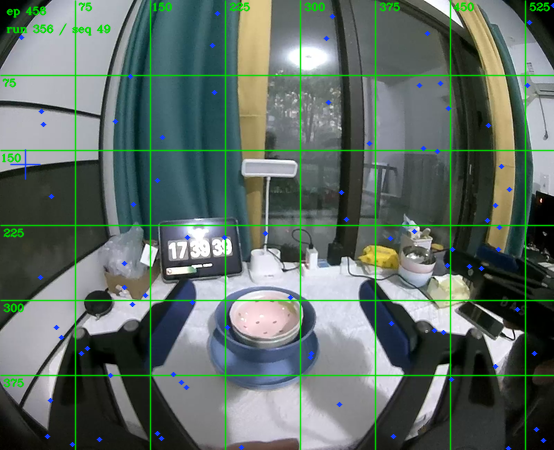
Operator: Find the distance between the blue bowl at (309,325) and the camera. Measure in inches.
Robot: That's 12 in.
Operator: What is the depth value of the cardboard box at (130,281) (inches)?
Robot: Estimated at 17 in.
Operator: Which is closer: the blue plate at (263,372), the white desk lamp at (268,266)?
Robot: Closer: the blue plate
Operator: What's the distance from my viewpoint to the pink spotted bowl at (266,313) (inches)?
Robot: It's roughly 15 in from the lens.
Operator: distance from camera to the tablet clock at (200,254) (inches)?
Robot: Its depth is about 23 in.
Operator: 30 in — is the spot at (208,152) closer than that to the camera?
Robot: Yep.
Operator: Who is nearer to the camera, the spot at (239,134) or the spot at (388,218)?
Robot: The spot at (239,134).
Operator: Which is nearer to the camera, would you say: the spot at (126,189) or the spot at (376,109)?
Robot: That would be the spot at (126,189).
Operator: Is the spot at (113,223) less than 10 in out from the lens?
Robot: Nope.
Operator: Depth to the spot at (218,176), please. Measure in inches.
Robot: Roughly 24 in.
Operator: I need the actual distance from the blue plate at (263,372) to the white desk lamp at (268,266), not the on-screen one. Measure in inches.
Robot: Somewhere around 15 in.
